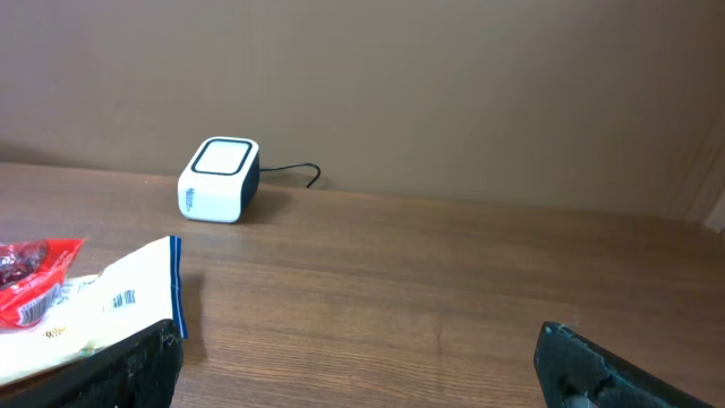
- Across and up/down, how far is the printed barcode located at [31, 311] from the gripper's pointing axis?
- 25 cm left, 12 cm down
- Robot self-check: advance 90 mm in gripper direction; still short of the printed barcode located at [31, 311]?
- Yes
